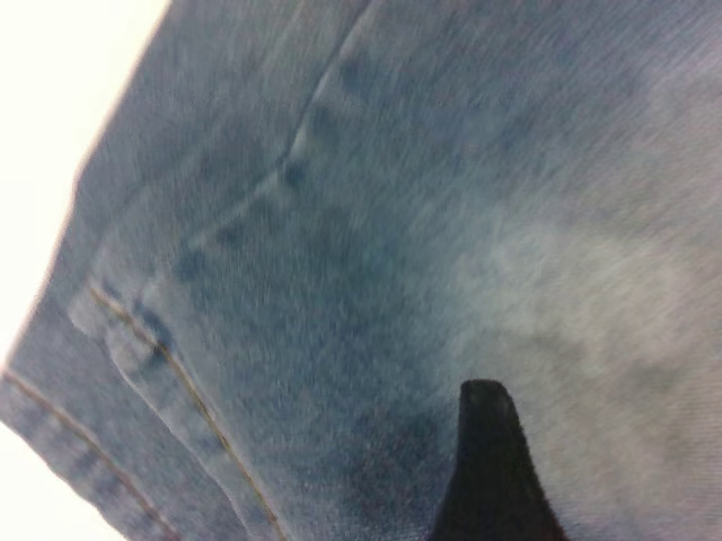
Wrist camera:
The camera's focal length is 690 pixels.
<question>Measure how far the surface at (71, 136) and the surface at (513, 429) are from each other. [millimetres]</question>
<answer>They're about 150 millimetres apart.</answer>
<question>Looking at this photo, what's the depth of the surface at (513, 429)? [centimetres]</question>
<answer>Its depth is about 10.5 centimetres.</answer>
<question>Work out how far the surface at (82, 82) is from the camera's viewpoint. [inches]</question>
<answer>I'd estimate 7.5 inches.</answer>
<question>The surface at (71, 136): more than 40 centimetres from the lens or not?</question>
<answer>nope</answer>
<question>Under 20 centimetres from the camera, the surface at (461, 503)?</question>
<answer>yep</answer>
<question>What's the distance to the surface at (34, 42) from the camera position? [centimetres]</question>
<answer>The depth is 19.4 centimetres.</answer>
